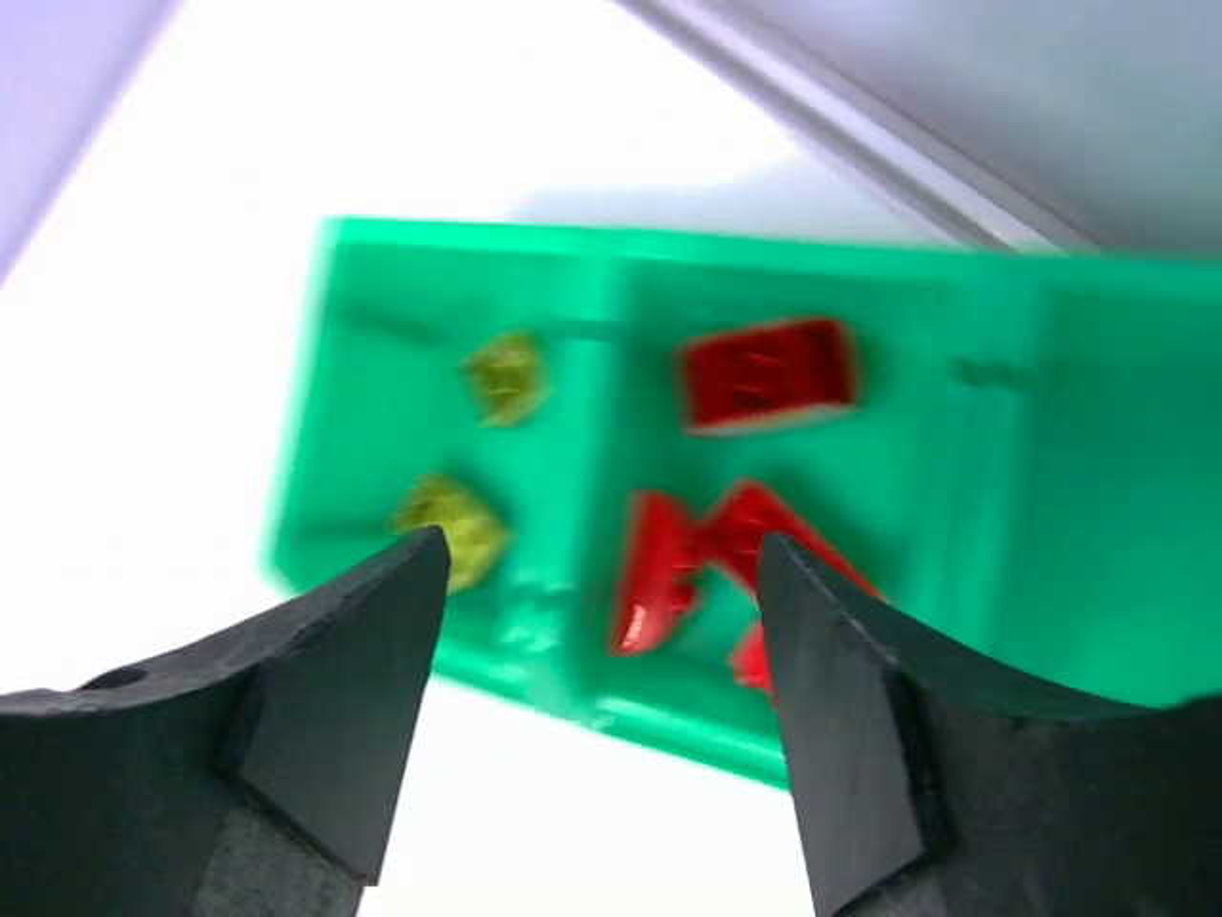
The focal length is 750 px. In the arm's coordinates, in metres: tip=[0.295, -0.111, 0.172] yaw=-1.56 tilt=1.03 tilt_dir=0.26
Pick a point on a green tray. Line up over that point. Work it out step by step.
Green tray: at (982, 363)
Going straight down, the gripper lands at: (769, 541)
Error right in the picture ≈ 0.075 m
Error up in the picture ≈ 0.047 m
Picture right, in the arm's axes = (cos(yaw), sin(yaw)) = (cos(-1.56), sin(-1.56)) = (0.011, -1.000)
Picture up, in the arm's axes = (-sin(yaw), cos(yaw)) = (1.000, 0.011)
Move = error right × picture right + error up × picture up = 0.075 × (0.011, -1.000) + 0.047 × (1.000, 0.011) = (0.048, -0.074) m
Goal = tip + move = (0.295, -0.111) + (0.048, -0.074) = (0.343, -0.185) m
Distance to move = √(0.048² + (-0.074)²) = 0.088 m
Lined up already (within 0.02 m)? 0.088 ≥ 0.02, so no
